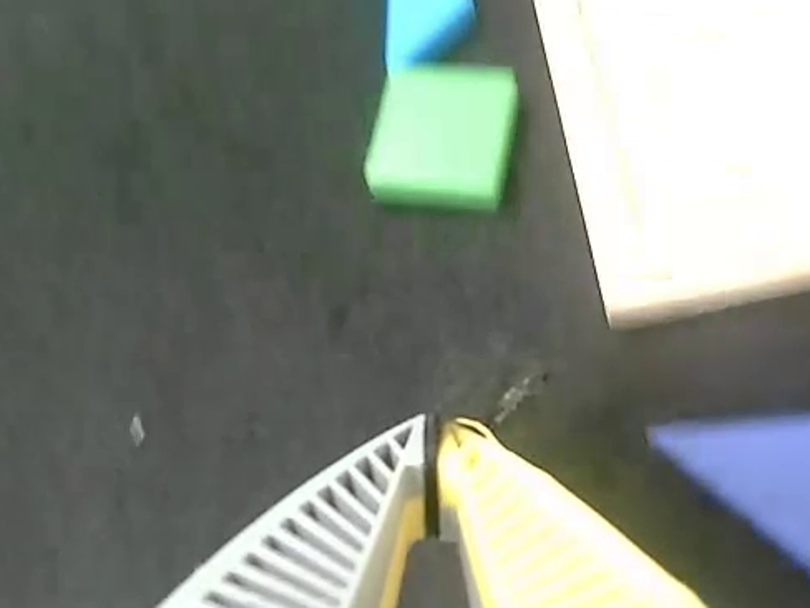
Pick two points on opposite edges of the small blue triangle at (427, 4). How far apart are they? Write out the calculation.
Real size ≈ 2.7 cm
Edges: (385, 3), (474, 6)
Size in pixels = √((474 - 385)² + (6 - 3)²) = 89 px
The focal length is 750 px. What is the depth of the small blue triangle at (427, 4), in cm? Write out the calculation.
Distance from the camera = focal length × real size / size in pixels = 750 × 2.7 / 89 = 22.8 cm
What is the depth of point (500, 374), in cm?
18.4
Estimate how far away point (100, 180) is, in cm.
22.5
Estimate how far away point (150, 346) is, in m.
0.202
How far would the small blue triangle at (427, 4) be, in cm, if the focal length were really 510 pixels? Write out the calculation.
Distance from the camera = focal length × real size / size in pixels = 510 × 2.7 / 89 = 15.5 cm
